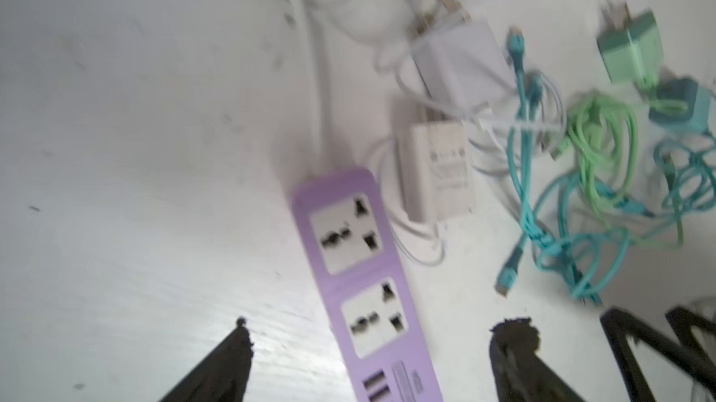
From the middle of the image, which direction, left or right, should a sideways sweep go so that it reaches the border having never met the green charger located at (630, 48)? left
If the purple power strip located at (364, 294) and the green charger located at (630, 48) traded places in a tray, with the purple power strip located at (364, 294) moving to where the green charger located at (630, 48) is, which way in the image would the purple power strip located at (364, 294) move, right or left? right
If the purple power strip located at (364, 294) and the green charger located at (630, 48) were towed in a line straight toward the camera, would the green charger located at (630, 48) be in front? no
